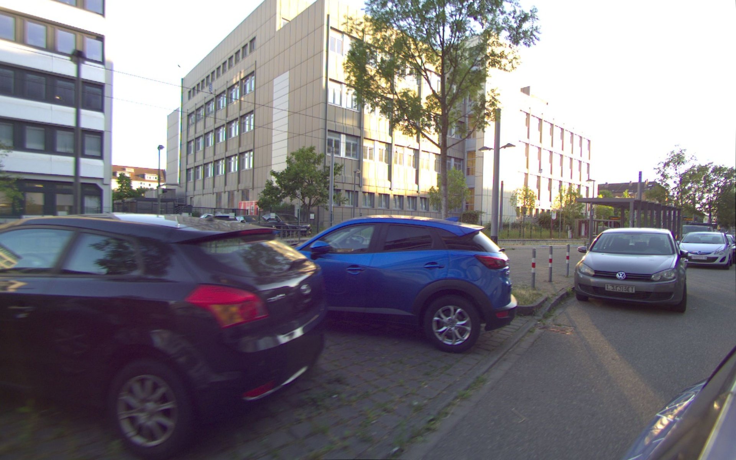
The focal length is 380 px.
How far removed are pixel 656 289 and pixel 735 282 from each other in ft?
21.1

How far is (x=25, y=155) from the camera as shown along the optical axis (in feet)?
77.9

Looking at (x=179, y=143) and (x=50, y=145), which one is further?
(x=179, y=143)

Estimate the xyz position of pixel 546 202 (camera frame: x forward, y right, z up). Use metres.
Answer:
(64.53, 31.13, 3.82)

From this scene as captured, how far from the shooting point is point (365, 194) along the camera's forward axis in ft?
128

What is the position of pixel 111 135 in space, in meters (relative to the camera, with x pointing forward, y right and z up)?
(26.74, -17.66, 6.10)

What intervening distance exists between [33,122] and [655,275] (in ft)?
105

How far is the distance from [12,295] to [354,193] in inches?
1410

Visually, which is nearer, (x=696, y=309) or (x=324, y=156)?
(x=696, y=309)

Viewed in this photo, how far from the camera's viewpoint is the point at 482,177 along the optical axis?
4748 centimetres

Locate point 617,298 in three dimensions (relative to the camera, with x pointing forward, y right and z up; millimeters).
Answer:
(7041, 4709, -1304)

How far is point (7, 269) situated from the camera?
304 centimetres

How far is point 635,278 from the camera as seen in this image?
22.0 ft

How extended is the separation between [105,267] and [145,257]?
0.34 meters

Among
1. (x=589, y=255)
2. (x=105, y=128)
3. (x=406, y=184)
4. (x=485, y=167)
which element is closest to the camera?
(x=589, y=255)

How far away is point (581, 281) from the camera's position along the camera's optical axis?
7.43 m

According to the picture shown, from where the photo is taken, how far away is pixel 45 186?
24.6 metres

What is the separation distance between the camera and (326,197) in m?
30.6

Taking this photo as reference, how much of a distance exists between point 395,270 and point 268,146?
41.0 meters

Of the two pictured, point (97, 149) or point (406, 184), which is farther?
point (406, 184)

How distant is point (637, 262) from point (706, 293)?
3.46 m

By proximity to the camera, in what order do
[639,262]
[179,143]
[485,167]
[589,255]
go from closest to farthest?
1. [639,262]
2. [589,255]
3. [485,167]
4. [179,143]

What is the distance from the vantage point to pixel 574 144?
236 ft
